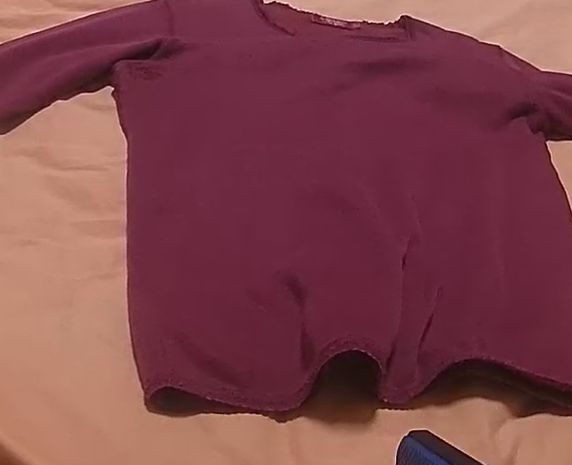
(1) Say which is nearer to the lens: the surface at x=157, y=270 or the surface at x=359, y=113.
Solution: the surface at x=157, y=270
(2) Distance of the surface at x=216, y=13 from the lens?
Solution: 67.2 cm
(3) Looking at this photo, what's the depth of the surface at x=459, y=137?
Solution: 58.5 cm
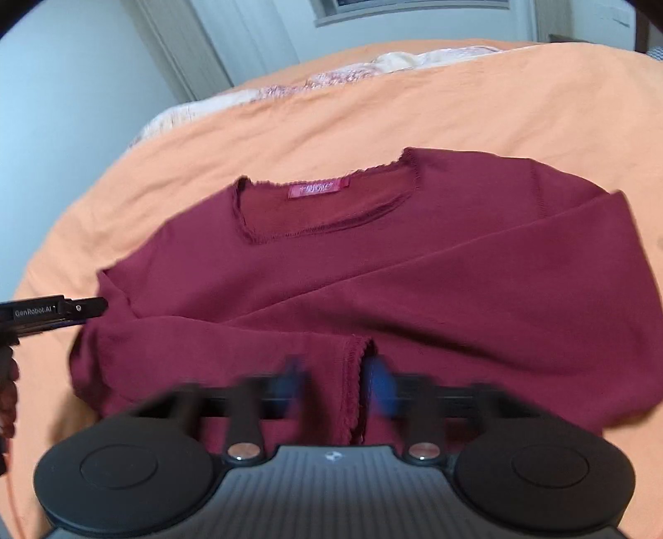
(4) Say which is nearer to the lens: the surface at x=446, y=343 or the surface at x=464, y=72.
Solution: the surface at x=446, y=343
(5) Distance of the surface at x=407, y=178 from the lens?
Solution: 24.1 cm
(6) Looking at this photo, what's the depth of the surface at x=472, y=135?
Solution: 25.4 cm
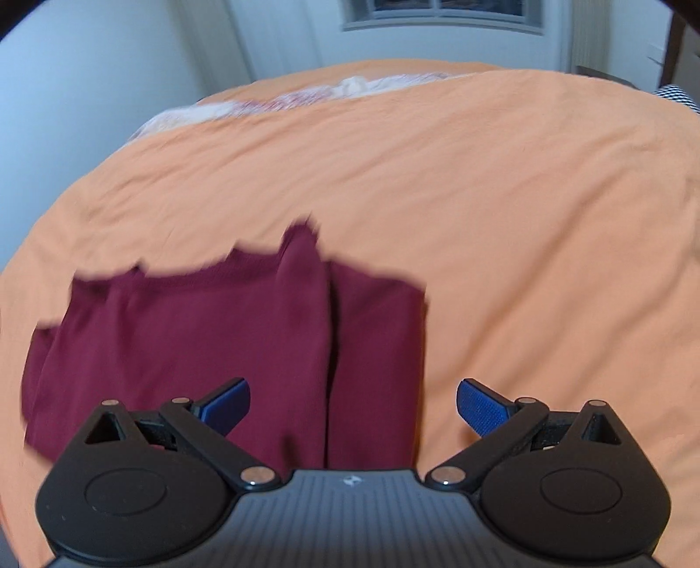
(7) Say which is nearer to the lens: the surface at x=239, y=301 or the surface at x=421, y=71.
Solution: the surface at x=239, y=301
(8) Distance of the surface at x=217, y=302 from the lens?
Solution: 27.7 cm
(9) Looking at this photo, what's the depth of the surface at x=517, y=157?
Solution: 29.6 cm
